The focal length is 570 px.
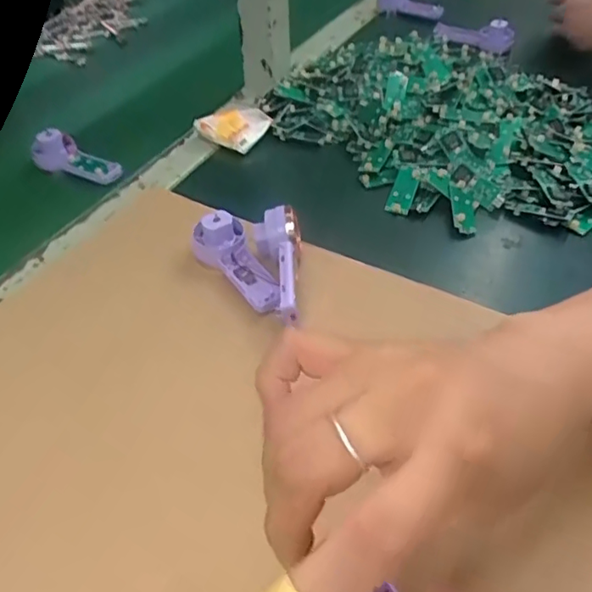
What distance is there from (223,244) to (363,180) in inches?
6.08

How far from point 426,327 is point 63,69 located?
22.82 inches

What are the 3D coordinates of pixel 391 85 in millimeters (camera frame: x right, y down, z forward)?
(90, -199, 537)

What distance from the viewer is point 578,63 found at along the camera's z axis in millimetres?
709

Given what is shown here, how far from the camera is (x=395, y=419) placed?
0.164m

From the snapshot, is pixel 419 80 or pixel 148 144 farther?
pixel 148 144

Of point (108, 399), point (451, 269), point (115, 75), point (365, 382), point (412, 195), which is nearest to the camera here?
point (365, 382)

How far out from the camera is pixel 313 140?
1.772 feet

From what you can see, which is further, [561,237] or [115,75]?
[115,75]

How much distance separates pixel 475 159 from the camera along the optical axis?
483 mm

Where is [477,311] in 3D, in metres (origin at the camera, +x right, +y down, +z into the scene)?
(0.120, 0.010, 0.378)

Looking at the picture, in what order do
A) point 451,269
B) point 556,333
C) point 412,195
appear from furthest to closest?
point 412,195 > point 451,269 > point 556,333

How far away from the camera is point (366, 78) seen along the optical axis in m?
0.557

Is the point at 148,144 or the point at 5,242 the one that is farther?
the point at 148,144

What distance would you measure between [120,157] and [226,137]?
0.290 meters

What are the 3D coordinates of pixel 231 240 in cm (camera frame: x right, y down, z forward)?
(-4.6, -4.0, 41.3)

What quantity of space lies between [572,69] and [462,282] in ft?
1.579

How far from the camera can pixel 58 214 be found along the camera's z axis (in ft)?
1.673

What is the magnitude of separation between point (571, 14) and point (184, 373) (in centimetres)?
64.9

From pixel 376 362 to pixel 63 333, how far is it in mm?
272

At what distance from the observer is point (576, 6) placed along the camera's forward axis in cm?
67.0

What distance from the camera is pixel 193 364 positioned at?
366 millimetres

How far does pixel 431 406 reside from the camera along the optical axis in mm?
165
